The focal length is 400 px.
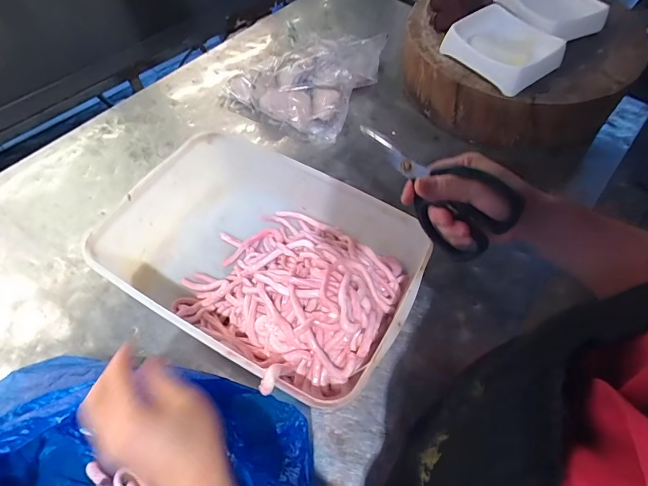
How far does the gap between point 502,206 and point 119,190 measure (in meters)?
0.577

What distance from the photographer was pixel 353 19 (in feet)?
2.900

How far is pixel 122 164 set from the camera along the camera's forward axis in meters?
0.674

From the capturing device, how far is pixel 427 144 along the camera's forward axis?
704mm

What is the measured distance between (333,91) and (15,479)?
687 millimetres

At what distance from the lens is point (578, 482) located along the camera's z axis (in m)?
0.175

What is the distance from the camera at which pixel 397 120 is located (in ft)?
2.305

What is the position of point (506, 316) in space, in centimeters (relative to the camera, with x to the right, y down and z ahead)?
(24.8, 10.0, 53.6)

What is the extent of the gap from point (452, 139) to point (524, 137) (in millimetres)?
116

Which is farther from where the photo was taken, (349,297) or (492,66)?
(492,66)

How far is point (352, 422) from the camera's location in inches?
18.60

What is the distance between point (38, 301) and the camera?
0.543 metres

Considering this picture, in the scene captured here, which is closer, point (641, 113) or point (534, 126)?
point (534, 126)

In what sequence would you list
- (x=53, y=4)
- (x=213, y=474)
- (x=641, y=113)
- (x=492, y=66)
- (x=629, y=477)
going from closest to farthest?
(x=629, y=477), (x=213, y=474), (x=492, y=66), (x=641, y=113), (x=53, y=4)

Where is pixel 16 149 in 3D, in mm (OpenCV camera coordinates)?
(-1207, -366, 1551)

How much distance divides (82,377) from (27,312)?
0.524ft

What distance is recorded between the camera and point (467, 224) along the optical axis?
0.375m

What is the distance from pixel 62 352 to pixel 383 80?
687 millimetres

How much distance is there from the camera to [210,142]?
0.579m

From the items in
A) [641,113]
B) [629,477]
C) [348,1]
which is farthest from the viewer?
[348,1]

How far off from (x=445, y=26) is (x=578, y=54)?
21.8cm

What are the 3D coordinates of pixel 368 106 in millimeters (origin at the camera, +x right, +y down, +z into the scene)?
(85, -260, 754)

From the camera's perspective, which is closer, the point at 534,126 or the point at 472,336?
the point at 472,336
